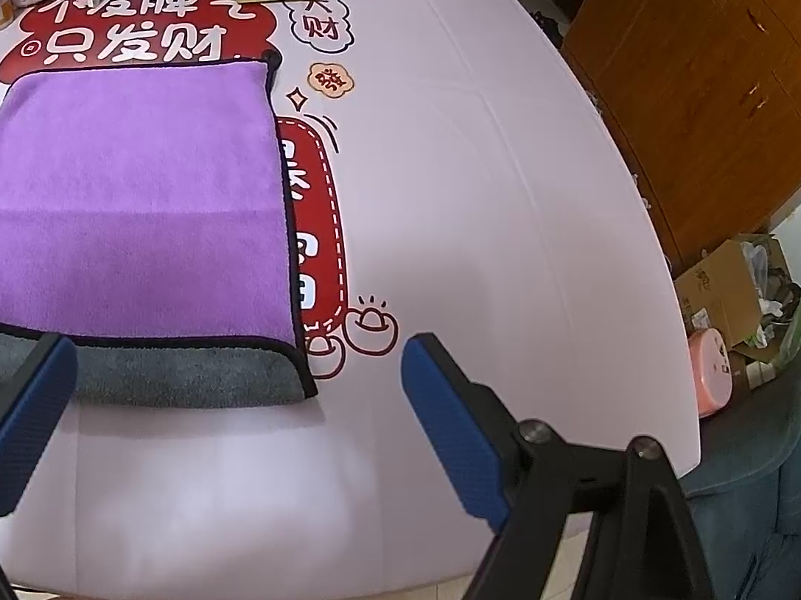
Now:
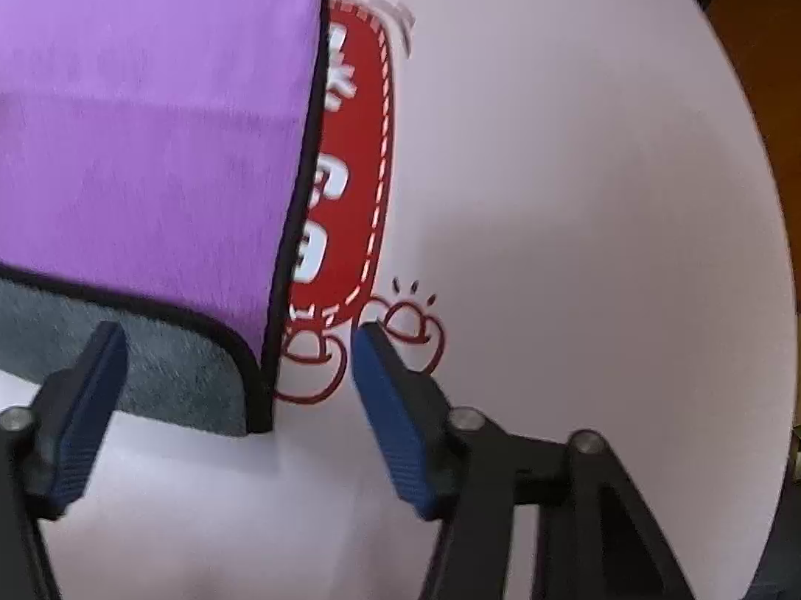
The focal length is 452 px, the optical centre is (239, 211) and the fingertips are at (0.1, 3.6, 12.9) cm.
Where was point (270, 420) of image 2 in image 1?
[315, 389]
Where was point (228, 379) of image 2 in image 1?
[286, 369]
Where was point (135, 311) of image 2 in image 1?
[220, 345]
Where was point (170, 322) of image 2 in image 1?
[244, 346]
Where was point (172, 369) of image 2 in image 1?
[251, 372]
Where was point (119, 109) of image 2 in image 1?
[158, 217]
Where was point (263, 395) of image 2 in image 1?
[308, 376]
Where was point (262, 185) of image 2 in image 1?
[269, 255]
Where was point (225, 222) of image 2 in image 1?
[253, 282]
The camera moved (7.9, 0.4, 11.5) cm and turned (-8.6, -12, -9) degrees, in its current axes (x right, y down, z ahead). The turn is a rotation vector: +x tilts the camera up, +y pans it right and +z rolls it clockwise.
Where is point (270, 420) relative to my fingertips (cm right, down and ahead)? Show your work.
In image 1: (315, 389)
Lens distortion: large, but it mostly cancels out here
Corrected for the turn = (315, 389) rotated by (8.6, 12, 9) degrees = (386, 338)
Disparity in x = 386 − 270 = 116 px
Pixels from centre = 386 − 239 = 147 px
Depth = (focal length × move right − pixels from centre × move ahead) ÷ disparity = (452 × 7.9 − 147 × 11.5) ÷ 116 = (3570.8 − 1690.5) ÷ 116 = 1880.3 ÷ 116 = 16.2 cm
Right of the camera ≈ 1.2 cm
Down from the camera ≈ 8.1 cm
From the fingertips = (right, down, depth) − fingertips = (1.2, 8.1, 16.2) − (0.1, 3.6, 12.9) = (1.1, 4.5, 3.3) cm
Is that point where the fingertips would close? no
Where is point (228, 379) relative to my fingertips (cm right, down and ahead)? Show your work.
In image 1: (286, 369)
Lens distortion: small
Corrected for the turn = (286, 369) rotated by (8.6, 12, 9) degrees = (360, 313)
Disparity in x = 360 − 228 = 132 px
Pixels from centre = 360 − 239 = 121 px
Depth = (focal length × move right − pixels from centre × move ahead) ÷ disparity = (452 × 7.9 − 121 × 11.5) ÷ 132 = (3570.8 − 1391.5) ÷ 132 = 2179.3 ÷ 132 = 16.5 cm
Right of the camera ≈ -0.4 cm
Down from the camera ≈ 6.4 cm
From the fingertips = (right, down, depth) − fingertips = (-0.4, 6.4, 16.5) − (0.1, 3.6, 12.9) = (-0.5, 2.8, 3.6) cm
Is that point where the fingertips would close? no
